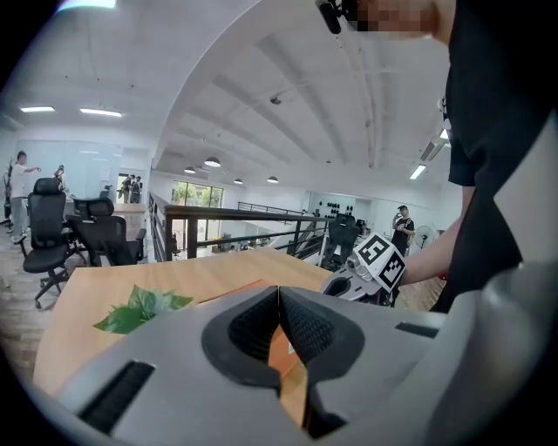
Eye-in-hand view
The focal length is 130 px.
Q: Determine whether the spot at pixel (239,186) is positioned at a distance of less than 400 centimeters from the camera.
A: No
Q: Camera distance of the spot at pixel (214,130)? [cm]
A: ~376.8 centimeters
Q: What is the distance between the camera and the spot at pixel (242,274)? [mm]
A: ~609 millimeters
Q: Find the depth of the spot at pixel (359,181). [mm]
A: ~4775 millimeters
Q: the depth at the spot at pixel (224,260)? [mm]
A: ~714 millimeters
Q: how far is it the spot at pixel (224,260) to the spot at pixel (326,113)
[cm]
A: ~383.0 centimeters
